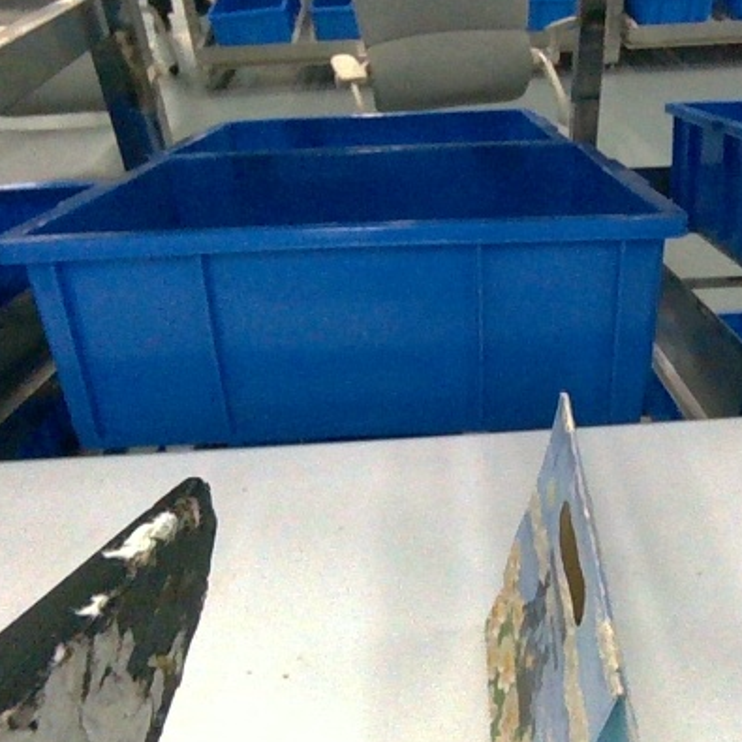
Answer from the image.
How much further along its pointing direction must the tool tip go to reach the level of the blue bin at (x=299, y=295)?
Around 15 in

I need to center on the blue bin at (x=299, y=295). Shift left or right?
Left

